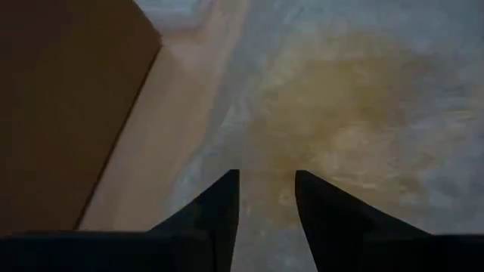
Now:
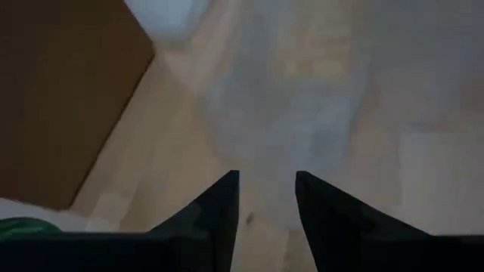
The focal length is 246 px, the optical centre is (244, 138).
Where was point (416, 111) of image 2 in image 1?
out of view
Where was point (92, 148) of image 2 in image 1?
[88, 180]
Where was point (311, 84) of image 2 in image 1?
[389, 81]
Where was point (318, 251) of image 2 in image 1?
on the gripper
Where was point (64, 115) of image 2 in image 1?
[41, 144]
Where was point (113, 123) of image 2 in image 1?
[114, 142]
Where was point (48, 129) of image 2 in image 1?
[18, 169]
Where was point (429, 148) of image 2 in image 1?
out of view
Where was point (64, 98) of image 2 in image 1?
[38, 120]
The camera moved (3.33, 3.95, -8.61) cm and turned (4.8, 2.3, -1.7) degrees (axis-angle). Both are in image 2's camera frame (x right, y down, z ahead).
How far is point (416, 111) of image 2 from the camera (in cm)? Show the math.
Same point in image 1: out of view, so can't triangulate
Depth ≈ 25.8 cm
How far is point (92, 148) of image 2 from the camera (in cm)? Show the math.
Same point in image 1: (88, 180)
Lens distortion: small
Corrected for the turn = (88, 180) rotated by (-4.8, -2.3, 1.7) degrees = (69, 198)
Parallax in y = 198 − 148 = 50 px
Pixels from centre = 198 − 138 = 60 px
Depth = (focal length × move down − pixels from centre × move ahead) / parallax = (246 × 3.95 − 60 × (-8.61)) / 50 = (971.7 − (-516.6)) / 50 = 1488.3 / 50 = 29.8 cm
